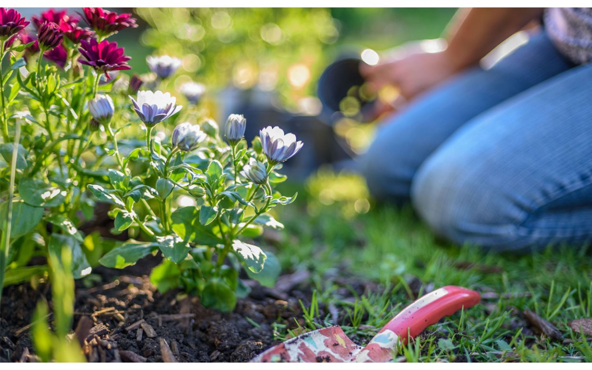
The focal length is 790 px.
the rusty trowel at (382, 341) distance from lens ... 72 centimeters.
